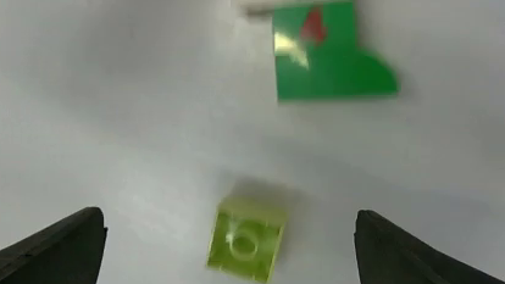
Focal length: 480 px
1. Tell me how far into the scene the green lego seen at (250,227) sits, measured from the camera. Report lengths in inches.
About 8.5 inches.
2. How far should you strafe to line up with the green lego seen at (250,227) (inches)?
Probably 0.3 inches to the right.
